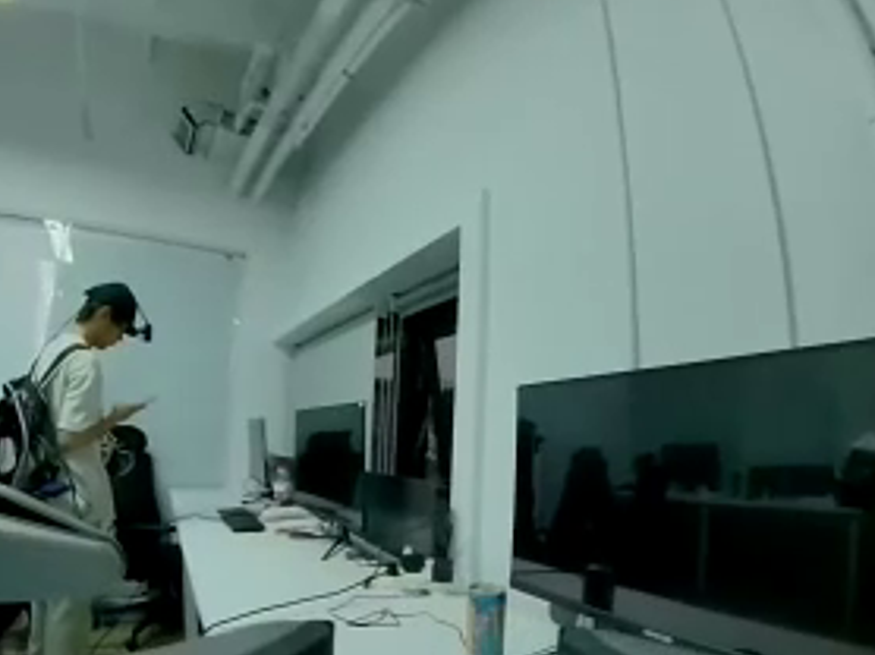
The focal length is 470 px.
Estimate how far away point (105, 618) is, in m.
2.182
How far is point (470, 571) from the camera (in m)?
1.193
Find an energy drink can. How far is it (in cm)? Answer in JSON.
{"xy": [483, 603], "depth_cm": 63.5}
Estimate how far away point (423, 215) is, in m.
1.634
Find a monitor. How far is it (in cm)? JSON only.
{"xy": [328, 451], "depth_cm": 148.8}
